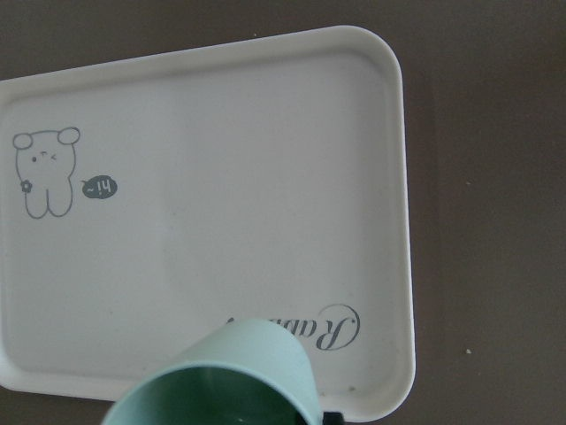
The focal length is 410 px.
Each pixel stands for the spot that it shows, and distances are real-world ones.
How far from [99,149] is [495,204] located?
253mm

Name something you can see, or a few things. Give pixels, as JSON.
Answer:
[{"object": "green cup", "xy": [220, 373]}]

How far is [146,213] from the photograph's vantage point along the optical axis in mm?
274

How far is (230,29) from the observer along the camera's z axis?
0.848ft

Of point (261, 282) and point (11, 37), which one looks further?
point (11, 37)

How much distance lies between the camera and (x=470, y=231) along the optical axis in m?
0.223

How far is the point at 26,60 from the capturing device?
300mm

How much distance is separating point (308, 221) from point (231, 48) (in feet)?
0.383

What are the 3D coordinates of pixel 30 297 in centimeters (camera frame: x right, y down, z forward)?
(-18.6, 6.3, 29.9)

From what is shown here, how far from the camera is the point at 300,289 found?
0.247 m

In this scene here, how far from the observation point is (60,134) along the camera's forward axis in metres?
0.291

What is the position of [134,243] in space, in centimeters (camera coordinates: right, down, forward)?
(-10.1, 2.1, 27.6)

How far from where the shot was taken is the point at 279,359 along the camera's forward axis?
19.7cm

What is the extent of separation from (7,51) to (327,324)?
305mm

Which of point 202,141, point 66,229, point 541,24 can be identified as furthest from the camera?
point 66,229

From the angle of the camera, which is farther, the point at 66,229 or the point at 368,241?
the point at 66,229

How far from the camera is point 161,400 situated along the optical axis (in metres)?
0.178

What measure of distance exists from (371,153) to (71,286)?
226mm
